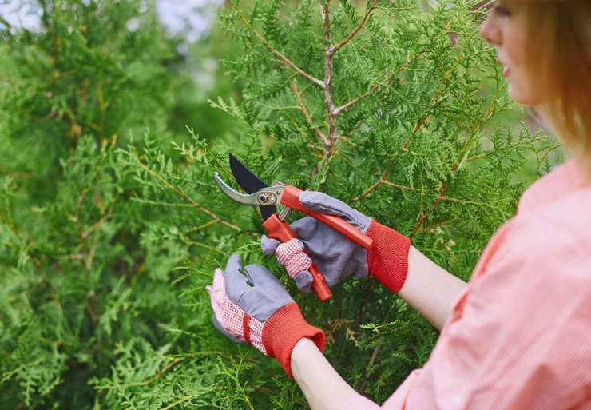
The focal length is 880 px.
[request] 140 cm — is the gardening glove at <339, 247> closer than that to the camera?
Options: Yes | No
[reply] Yes
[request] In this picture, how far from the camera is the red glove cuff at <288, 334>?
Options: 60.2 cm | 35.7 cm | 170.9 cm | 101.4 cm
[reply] 101.4 cm
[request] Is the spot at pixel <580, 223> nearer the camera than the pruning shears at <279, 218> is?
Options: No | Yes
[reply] Yes
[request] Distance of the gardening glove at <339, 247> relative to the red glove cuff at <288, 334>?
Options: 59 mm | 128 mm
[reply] 128 mm
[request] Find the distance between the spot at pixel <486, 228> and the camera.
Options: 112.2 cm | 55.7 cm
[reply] 112.2 cm
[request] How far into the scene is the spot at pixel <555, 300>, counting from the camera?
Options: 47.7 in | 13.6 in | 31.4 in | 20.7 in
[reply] 31.4 in
